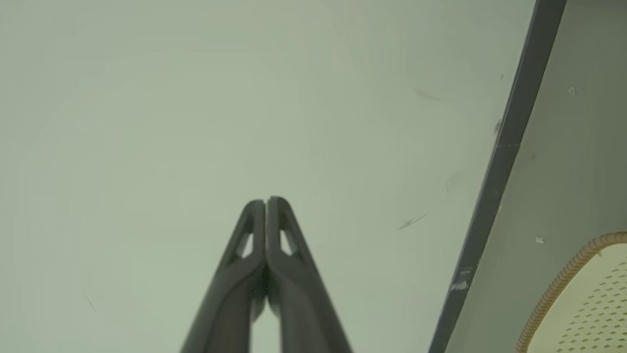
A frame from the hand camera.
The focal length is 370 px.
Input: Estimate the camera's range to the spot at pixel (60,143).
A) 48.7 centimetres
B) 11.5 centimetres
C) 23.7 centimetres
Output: A)
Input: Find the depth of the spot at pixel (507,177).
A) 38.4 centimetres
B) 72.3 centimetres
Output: B)
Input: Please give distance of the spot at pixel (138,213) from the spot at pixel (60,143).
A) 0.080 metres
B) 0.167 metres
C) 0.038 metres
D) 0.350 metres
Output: B)
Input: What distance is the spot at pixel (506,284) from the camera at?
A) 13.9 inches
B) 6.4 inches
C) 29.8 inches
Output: C)
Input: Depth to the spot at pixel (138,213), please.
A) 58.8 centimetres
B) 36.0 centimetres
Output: A)
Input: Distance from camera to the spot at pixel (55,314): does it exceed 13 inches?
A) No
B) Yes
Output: B)
